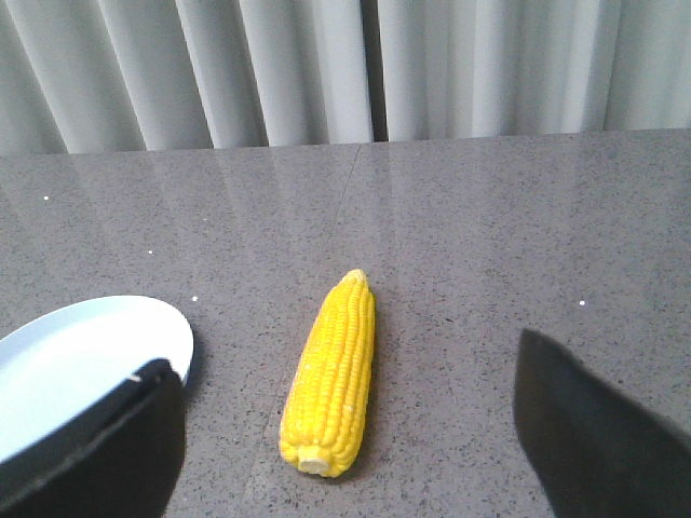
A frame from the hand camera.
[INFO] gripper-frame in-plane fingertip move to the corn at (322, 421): left 1.6 cm, down 13.4 cm
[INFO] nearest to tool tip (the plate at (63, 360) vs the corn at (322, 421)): corn
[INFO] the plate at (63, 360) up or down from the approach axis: down
